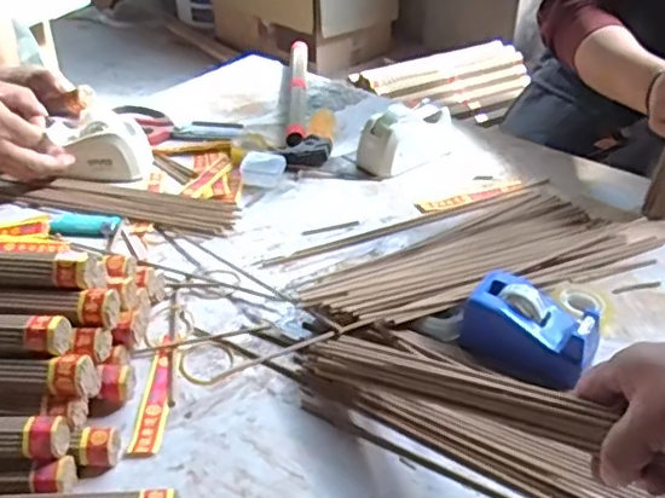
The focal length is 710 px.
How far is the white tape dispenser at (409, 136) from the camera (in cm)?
82.3
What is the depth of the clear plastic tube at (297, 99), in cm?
96.5
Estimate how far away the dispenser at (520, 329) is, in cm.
55.9
